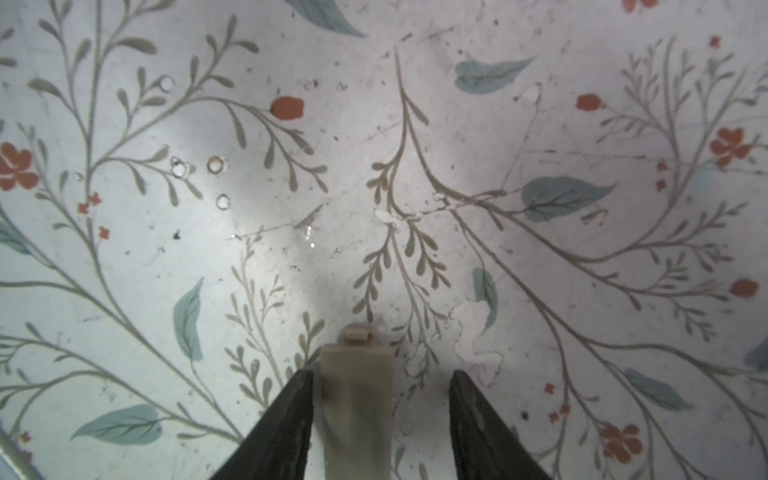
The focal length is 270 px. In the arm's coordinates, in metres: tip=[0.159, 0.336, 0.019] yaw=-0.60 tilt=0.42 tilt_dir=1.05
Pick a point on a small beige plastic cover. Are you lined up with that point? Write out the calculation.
Small beige plastic cover: pixel (356, 362)
Where the gripper would land: (377, 386)
Error right in the picture ≈ -0.008 m
Error up in the picture ≈ 0.009 m
Picture right, in the arm's axes = (cos(yaw), sin(yaw)) = (cos(-0.60), sin(-0.60)) = (0.825, -0.565)
Picture up, in the arm's axes = (-sin(yaw), cos(yaw)) = (0.565, 0.825)
Move = error right * picture right + error up * picture up = -0.008 * (0.825, -0.565) + 0.009 * (0.565, 0.825) = (-0.002, 0.012) m
Goal = tip + move = (0.159, 0.336) + (-0.002, 0.012) = (0.157, 0.348) m
Distance to move = sqrt((-0.002)^2 + 0.012^2) = 0.012 m
Lined up (within 0.02 m)? 0.012 < 0.02, so yes
